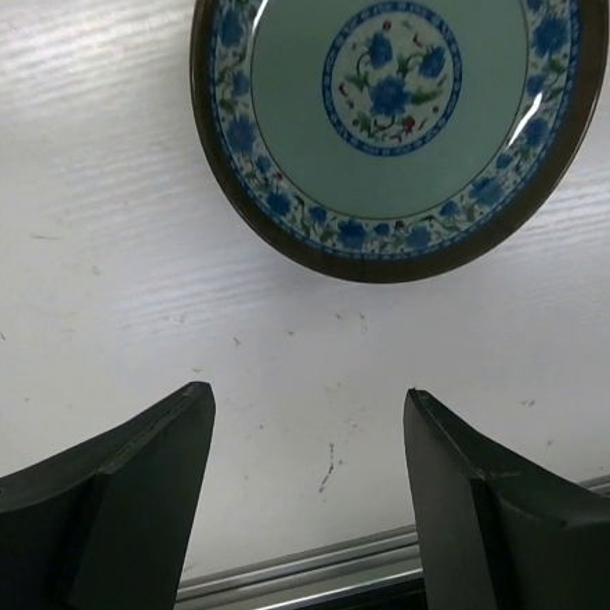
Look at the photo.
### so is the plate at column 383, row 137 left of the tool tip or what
Nope

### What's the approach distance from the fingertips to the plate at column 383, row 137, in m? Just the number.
0.113

